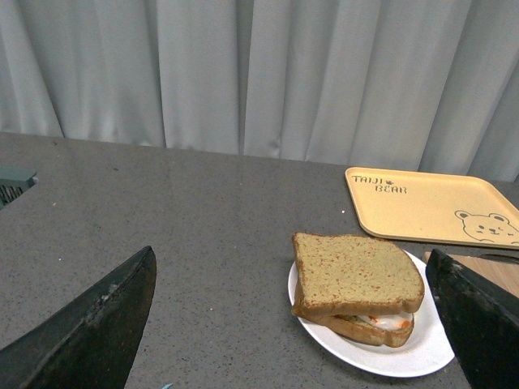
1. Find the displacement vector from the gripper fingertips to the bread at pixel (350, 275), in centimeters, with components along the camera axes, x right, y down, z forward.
(9.3, 6.7, 26.3)
